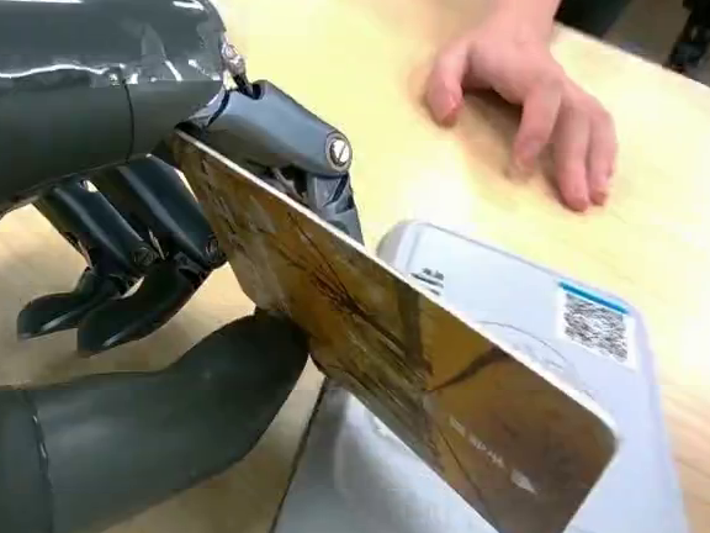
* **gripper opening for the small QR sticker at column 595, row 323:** 2.4 cm
